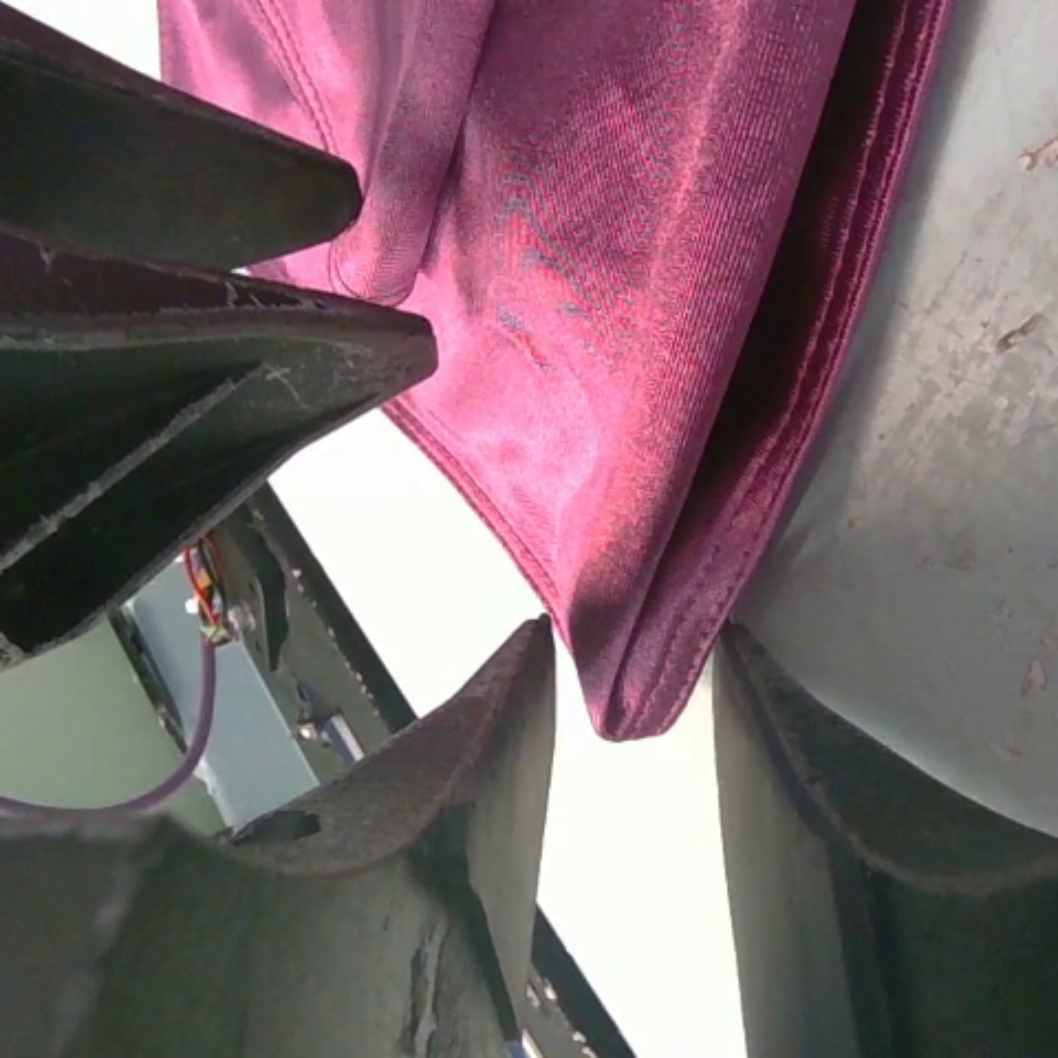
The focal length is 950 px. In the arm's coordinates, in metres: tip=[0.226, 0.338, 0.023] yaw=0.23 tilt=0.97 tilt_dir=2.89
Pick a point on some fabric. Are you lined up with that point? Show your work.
Fabric: pixel (576, 142)
Spot straight below the gripper: (634, 637)
Gap right in the image ≈ -0.023 m
Gap up in the image ≈ 0.070 m
Image right, in the arm's axes = (cos(yaw), sin(yaw)) = (cos(0.23), sin(0.23)) = (0.974, 0.228)
Image up, in the arm's axes = (-sin(yaw), cos(yaw)) = (-0.228, 0.974)
Move = gap right * image right + gap up * image up = -0.023 * (0.974, 0.228) + 0.070 * (-0.228, 0.974) = (-0.038, 0.063) m
Goal = tip + move = (0.226, 0.338) + (-0.038, 0.063) = (0.188, 0.401) m
Length of the move = sqrt((-0.038)^2 + 0.063^2) = 0.074 m
Lined up (within 0.02 m)? 0.074 >= 0.02, so no
